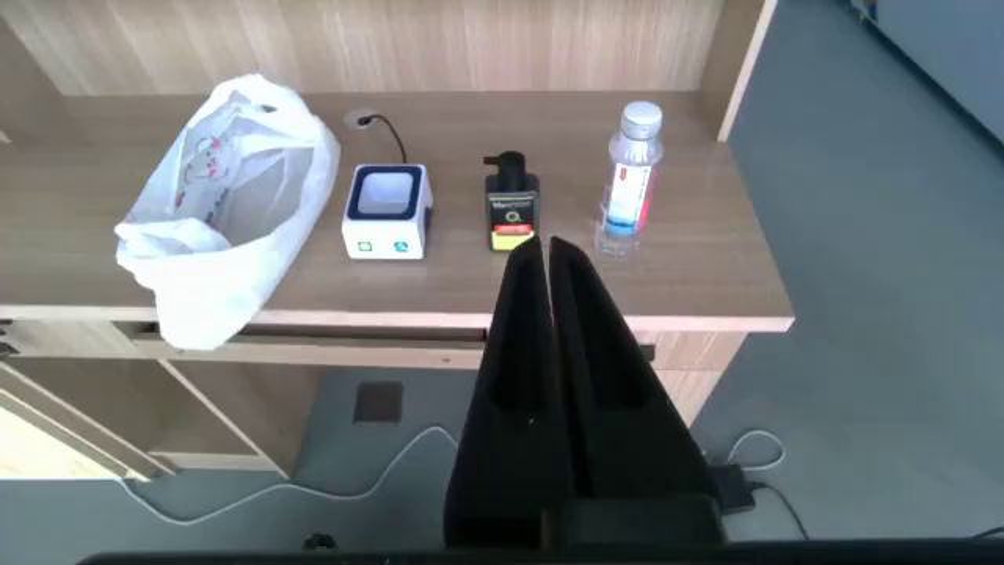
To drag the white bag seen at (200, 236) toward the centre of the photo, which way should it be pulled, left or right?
Right.
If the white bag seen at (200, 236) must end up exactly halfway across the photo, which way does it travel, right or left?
Right.
